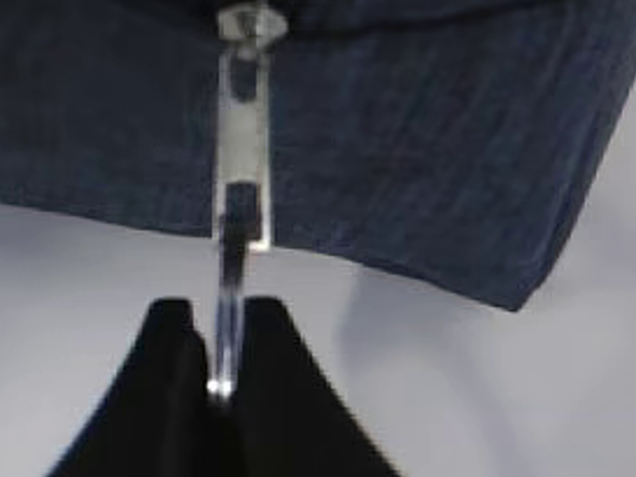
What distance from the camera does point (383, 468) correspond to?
3.47 inches

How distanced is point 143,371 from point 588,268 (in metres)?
0.139

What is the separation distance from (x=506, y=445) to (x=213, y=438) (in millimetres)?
105

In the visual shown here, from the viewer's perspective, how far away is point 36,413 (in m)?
0.198

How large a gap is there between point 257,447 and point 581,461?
0.125 metres

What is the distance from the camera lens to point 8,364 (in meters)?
0.200

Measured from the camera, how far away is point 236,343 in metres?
0.107

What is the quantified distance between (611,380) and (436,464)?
0.120ft

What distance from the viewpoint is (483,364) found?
0.209 m

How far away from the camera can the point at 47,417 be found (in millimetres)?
198

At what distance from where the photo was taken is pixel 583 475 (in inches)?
7.92

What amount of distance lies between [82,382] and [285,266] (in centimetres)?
4.4

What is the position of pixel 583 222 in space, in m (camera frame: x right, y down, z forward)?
(0.051, -0.003, 0.227)

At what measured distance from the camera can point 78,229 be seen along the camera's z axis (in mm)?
210

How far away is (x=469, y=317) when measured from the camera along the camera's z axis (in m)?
0.214

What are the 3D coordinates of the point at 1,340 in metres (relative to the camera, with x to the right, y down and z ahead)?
(-0.056, 0.018, 0.201)

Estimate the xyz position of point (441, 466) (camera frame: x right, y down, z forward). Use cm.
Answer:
(2.1, 3.8, 20.0)
